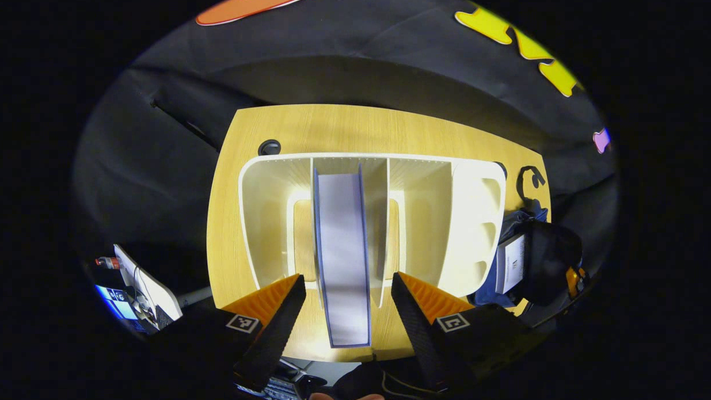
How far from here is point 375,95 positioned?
1.164 feet

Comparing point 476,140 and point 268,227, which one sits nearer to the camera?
point 268,227

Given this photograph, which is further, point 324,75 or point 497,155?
point 497,155

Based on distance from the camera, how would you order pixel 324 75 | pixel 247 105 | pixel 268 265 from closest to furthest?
1. pixel 268 265
2. pixel 324 75
3. pixel 247 105

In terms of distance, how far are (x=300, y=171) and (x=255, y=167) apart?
0.200 ft

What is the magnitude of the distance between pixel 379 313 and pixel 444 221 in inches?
11.66

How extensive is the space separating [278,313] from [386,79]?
1.382ft

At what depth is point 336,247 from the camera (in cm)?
11.7

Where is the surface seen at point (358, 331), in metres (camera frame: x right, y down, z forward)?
(0.003, 0.118, 0.109)

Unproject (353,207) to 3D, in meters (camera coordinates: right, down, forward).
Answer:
(-0.002, 0.006, 0.122)

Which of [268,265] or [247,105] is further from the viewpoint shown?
[247,105]

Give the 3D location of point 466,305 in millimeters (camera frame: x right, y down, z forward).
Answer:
(66, 71, 76)

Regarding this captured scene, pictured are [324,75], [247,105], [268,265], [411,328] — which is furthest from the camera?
[247,105]

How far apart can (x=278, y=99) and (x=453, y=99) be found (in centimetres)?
42.4

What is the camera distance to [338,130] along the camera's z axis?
39.2cm

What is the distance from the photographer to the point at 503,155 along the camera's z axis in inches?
16.51

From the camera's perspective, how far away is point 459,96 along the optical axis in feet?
0.97

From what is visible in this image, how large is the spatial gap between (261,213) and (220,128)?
0.53 m

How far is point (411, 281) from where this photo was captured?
12.1 cm

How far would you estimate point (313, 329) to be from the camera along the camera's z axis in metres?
0.31

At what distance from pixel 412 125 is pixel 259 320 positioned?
48.9 cm

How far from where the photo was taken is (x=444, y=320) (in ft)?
0.20

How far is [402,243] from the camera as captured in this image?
36.5 cm
